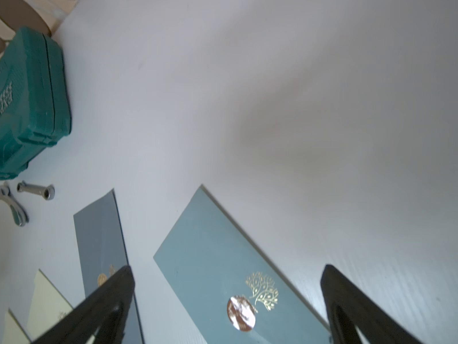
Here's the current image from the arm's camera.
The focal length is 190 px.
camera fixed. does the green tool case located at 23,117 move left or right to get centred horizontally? right
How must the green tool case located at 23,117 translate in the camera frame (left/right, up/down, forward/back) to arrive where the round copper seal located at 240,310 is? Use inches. right: 13.5 inches, down: 8.1 inches and back: 4.8 inches
